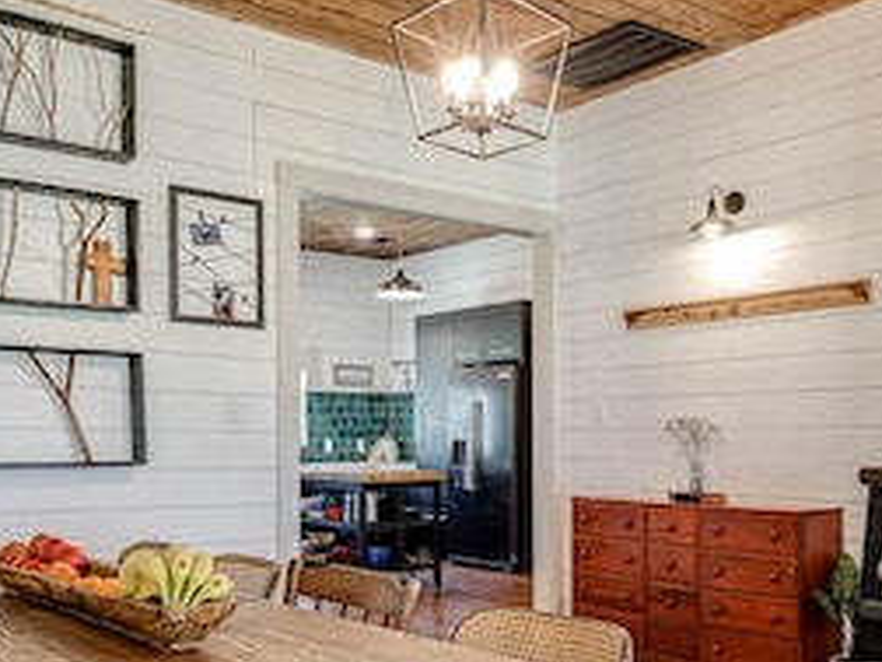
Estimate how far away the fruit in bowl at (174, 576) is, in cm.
172.2
